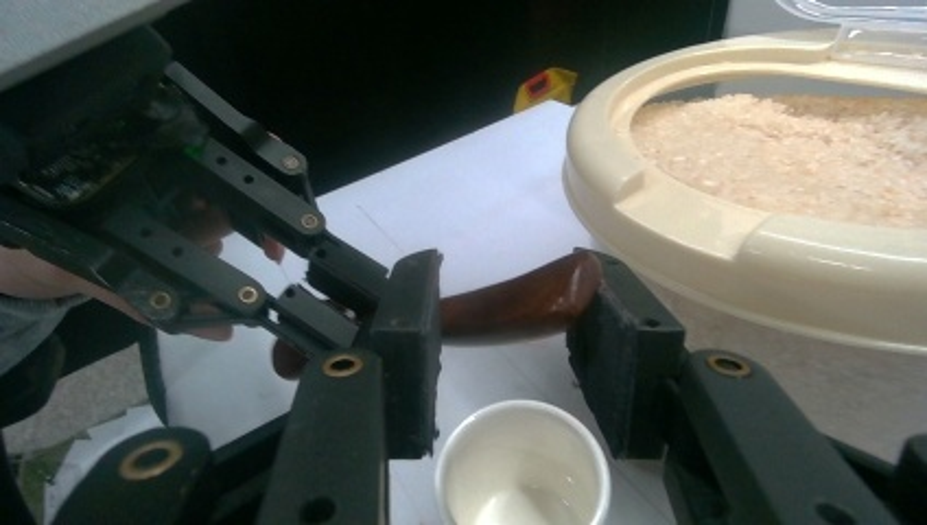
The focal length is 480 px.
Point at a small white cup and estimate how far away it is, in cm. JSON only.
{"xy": [523, 469], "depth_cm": 21.8}
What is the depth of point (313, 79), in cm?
114.6
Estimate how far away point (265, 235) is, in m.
0.176
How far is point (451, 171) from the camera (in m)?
0.504
